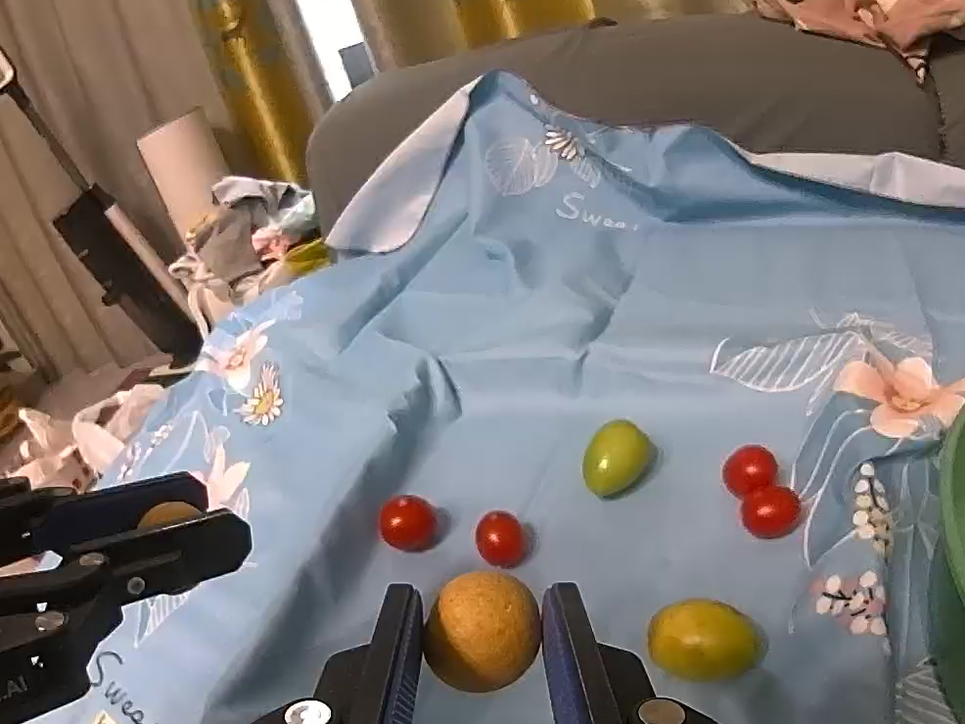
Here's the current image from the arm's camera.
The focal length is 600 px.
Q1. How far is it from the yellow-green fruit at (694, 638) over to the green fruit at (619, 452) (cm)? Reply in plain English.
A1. The yellow-green fruit at (694, 638) and the green fruit at (619, 452) are 11.9 centimeters apart.

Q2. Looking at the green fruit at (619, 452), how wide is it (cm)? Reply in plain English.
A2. To fit around the green fruit at (619, 452), the fingers should spread 4.1 centimeters.

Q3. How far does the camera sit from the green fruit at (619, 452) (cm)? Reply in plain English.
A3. Along the camera's viewing axis, the green fruit at (619, 452) is 31.3 centimeters out.

